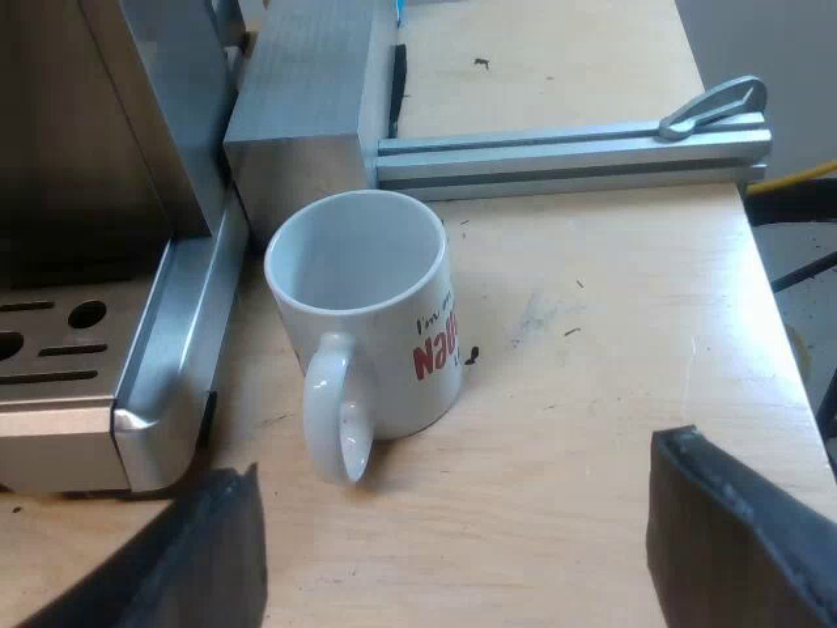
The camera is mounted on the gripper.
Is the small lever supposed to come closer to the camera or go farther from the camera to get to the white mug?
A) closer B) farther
A
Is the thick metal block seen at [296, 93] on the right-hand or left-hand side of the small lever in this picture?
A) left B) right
A
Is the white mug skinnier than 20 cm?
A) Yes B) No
A
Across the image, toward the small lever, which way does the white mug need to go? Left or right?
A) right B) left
A
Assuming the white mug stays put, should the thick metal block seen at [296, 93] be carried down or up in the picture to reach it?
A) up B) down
B
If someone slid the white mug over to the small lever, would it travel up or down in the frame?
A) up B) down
A
